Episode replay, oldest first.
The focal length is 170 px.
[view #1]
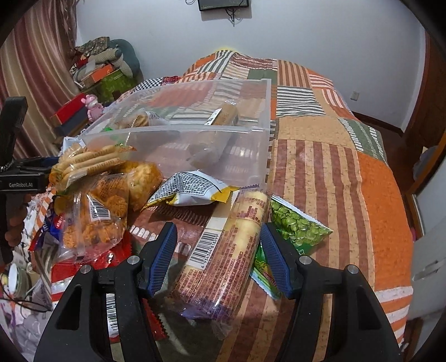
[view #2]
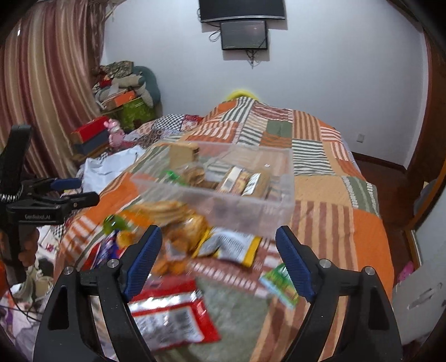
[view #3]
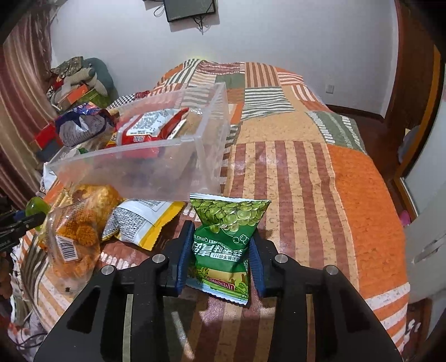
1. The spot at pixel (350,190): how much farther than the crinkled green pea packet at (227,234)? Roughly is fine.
around 0.05 m
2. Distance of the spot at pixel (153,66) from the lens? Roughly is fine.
around 1.24 m
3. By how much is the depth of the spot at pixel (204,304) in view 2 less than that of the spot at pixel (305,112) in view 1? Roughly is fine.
0.18 m
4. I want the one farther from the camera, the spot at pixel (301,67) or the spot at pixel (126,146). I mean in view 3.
the spot at pixel (301,67)
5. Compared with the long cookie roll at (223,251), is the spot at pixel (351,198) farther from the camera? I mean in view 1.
yep
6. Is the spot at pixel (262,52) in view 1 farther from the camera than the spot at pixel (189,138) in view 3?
yep
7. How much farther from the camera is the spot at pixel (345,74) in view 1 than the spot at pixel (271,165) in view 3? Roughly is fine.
0.81 m
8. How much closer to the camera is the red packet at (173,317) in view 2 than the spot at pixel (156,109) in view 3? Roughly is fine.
0.12 m
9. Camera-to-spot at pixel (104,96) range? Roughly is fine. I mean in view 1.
around 1.18 m
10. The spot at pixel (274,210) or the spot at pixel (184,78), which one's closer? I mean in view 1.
the spot at pixel (274,210)
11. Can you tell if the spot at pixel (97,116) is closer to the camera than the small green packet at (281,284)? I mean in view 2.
nope
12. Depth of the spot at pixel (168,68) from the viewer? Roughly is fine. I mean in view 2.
around 1.42 m
